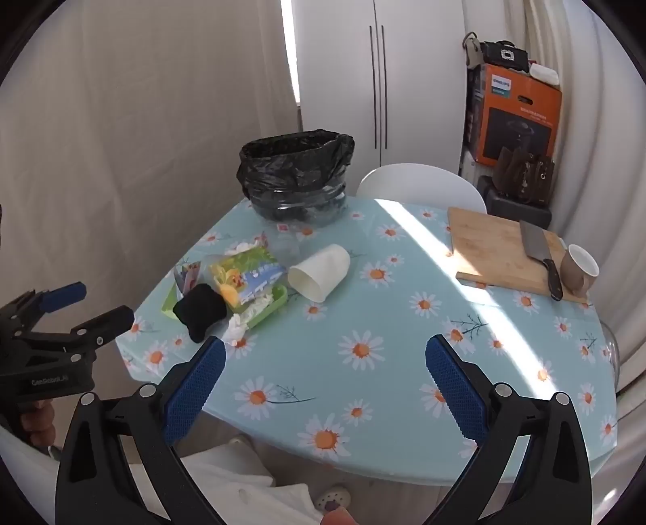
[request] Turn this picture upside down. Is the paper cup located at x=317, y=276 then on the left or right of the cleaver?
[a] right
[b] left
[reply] a
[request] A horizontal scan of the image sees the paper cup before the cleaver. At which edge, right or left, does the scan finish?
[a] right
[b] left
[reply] a
